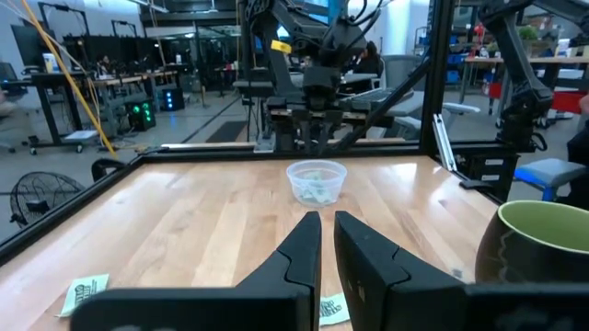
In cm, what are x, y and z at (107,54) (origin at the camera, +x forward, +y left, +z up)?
(383.9, 246.9, 148.2)

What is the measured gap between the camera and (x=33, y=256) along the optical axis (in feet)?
1.33

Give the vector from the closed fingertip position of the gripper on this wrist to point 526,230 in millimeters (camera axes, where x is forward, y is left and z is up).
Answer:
(176, -212, -41)

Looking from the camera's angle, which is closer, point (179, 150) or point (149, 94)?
point (179, 150)

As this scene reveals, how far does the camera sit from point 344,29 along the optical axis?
0.50 meters

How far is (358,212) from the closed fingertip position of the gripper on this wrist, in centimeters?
39.7

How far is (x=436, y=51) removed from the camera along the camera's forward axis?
26.35 inches

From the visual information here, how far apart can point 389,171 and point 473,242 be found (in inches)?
10.82

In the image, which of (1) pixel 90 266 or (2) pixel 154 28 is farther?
(2) pixel 154 28

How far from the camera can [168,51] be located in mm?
4498

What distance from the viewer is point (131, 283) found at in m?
0.35

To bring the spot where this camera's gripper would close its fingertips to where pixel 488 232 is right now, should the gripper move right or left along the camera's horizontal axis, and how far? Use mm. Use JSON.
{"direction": "right", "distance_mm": 168}

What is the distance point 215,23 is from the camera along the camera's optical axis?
14.569 feet

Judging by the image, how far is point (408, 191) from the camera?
56.1cm

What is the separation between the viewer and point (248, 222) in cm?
47.5

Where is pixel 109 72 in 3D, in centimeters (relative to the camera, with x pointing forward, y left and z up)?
(386.0, 244.5, 126.0)

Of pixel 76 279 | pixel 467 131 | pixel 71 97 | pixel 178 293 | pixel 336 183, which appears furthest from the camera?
pixel 71 97

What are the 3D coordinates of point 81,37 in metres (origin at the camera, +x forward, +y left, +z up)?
(3.581, 2.619, 1.596)

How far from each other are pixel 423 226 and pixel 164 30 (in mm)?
5004

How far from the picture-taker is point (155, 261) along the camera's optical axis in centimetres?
38.9

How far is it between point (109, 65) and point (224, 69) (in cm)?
155.3

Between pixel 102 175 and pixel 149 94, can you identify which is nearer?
pixel 102 175

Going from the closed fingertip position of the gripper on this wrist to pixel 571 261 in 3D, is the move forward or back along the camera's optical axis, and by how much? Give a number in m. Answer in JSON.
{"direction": "forward", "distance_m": 0.107}

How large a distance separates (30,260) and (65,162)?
3.27 m

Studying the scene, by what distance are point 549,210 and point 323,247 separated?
25.0 centimetres

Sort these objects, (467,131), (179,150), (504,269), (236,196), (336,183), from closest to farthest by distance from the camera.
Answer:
(504,269), (336,183), (236,196), (179,150), (467,131)

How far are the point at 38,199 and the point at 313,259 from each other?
6.369 feet
